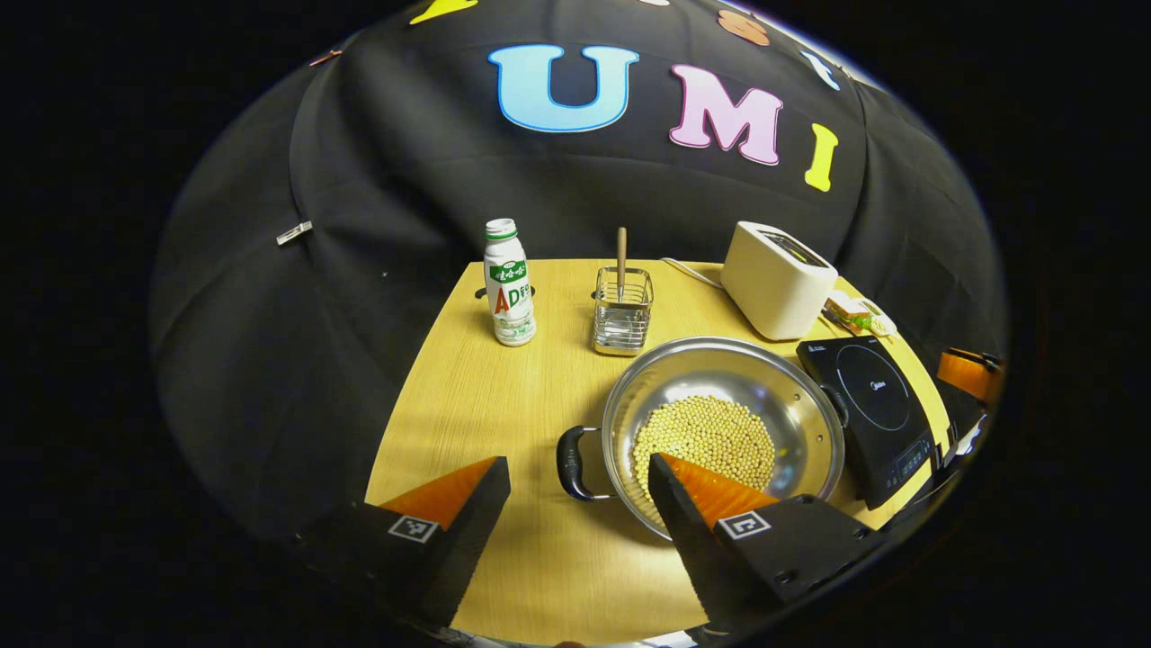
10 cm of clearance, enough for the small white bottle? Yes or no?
yes
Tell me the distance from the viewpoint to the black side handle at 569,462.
about 20.9 cm
